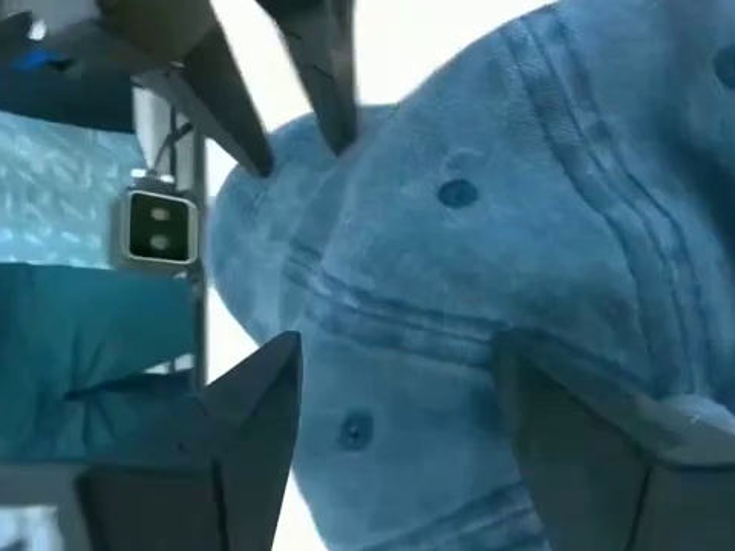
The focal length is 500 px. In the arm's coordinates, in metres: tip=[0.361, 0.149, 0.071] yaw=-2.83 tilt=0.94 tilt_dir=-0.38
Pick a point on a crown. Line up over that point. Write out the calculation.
Crown: at (545, 230)
Going straight down, the gripper lands at: (435, 361)
Error right in the picture ≈ 0.023 m
Error up in the picture ≈ 0.028 m
Picture right, in the arm's axes = (cos(yaw), sin(yaw)) = (cos(-2.83), sin(-2.83)) = (-0.952, -0.307)
Picture up, in the arm's axes = (-sin(yaw), cos(yaw)) = (0.307, -0.952)
Move = error right × picture right + error up × picture up = 0.023 × (-0.952, -0.307) + 0.028 × (0.307, -0.952) = (-0.013, -0.034) m
Goal = tip + move = (0.361, 0.149) + (-0.013, -0.034) = (0.348, 0.115) m
Length of the move = √((-0.013)² + (-0.034)²) = 0.036 m
Already lined up (within 0.02 m)? 0.036 ≥ 0.02, so no
